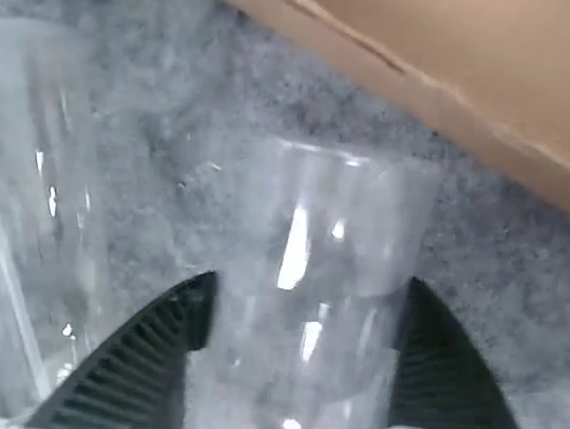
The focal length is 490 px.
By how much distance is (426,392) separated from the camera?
0.09 metres

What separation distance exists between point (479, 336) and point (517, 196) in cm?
3.9

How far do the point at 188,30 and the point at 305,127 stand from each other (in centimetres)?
4.0

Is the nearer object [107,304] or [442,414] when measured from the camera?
[442,414]

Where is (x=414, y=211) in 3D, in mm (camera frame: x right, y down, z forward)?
(35, -1, 131)

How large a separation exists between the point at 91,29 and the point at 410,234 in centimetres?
10.2

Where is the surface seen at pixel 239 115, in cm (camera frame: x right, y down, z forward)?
(-1.2, -2.7, 13.1)

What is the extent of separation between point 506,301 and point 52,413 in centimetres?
11.1

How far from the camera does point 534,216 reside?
0.425 feet

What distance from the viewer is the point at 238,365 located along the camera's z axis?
0.13 metres

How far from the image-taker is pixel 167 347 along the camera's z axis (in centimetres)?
10.2

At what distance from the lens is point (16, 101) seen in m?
0.14

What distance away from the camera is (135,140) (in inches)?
5.29

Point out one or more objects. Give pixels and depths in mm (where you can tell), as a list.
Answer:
- clear topless bottle (315,263)
- cardboard box (407,25): 126 mm

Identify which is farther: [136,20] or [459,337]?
[136,20]

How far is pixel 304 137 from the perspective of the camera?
0.13 metres

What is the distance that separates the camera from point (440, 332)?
0.354 feet
